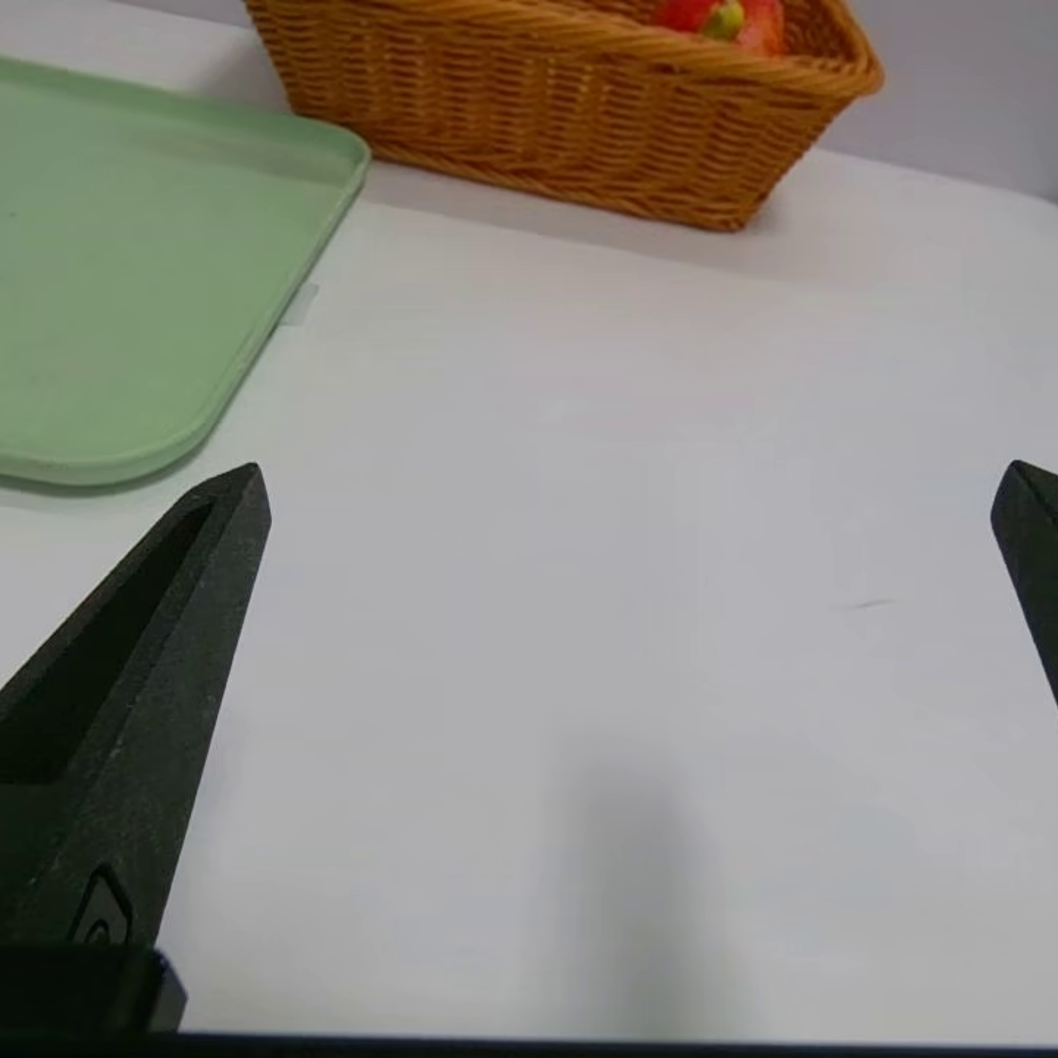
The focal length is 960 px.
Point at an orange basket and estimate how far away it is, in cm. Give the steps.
Position in the image: (560, 100)
Edge pixels: (304, 115), (835, 115)
Size in pixels = 835 - 304 = 531 px
Physical size ≈ 23.7 cm
Distance from the camera = focal length * physical size / size in pixels = 960 * 23.7 / 531 = 42.8 cm
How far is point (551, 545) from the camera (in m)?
0.273
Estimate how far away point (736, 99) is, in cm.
39.0
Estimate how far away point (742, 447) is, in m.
0.325
